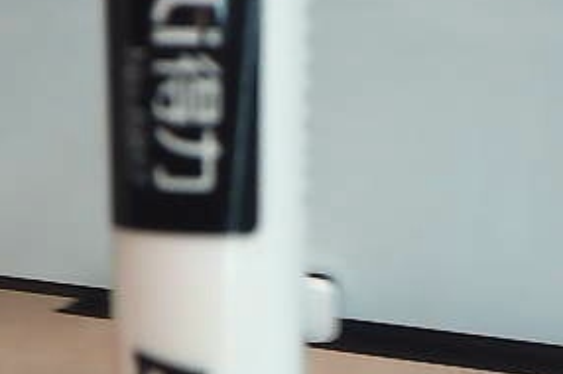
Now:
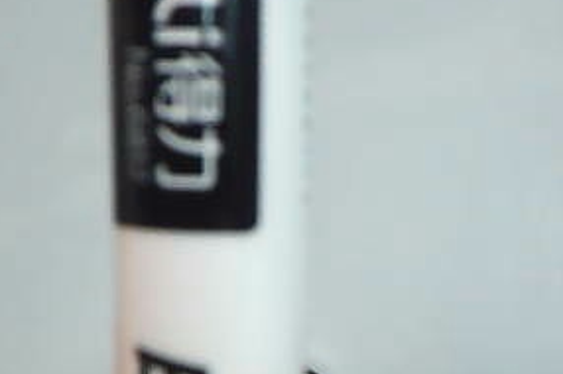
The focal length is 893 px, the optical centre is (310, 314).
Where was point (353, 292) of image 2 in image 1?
[373, 233]
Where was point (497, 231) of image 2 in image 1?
[474, 214]
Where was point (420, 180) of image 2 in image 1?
[431, 174]
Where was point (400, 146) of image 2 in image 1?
[422, 152]
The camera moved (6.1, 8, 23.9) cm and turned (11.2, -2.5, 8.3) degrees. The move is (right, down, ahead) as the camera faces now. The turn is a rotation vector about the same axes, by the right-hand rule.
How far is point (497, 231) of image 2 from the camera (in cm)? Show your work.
Same point in image 1: (474, 214)
Lens distortion: small
Without the rotation = (474, 214) rotated by (-11.2, 2.5, -8.3) degrees = (510, 363)
Disparity in y = 363 - 231 = 132 px
Pixels from centre = 363 - 314 = 49 px
Depth = (focal length × move down - pixels from centre × move ahead) / disparity = (893 × 8 - 49 × 23.9) / 132 = (7144 - 1171.1) / 132 = 5972.9 / 132 = 45.2 cm
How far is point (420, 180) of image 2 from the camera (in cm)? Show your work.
Same point in image 1: (431, 174)
Lens distortion: small
Without the rotation = (431, 174) rotated by (-11.2, 2.5, -8.3) degrees = (460, 330)
Disparity in y = 330 - 180 = 150 px
Pixels from centre = 330 - 314 = 16 px
Depth = (focal length × move down - pixels from centre × move ahead) / disparity = (893 × 8 - 16 × 23.9) / 150 = (7144 - 382.4) / 150 = 6761.6 / 150 = 45.1 cm
